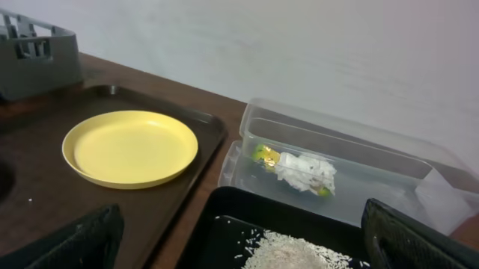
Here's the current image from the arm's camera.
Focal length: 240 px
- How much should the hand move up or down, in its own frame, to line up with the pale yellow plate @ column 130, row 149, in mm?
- Down: 105mm.
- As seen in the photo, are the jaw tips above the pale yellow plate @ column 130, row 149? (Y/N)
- N.
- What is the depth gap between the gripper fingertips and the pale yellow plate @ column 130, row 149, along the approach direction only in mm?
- Approx. 255mm.
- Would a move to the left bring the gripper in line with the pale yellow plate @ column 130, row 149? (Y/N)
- Y.
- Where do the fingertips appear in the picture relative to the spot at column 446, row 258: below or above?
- Above.
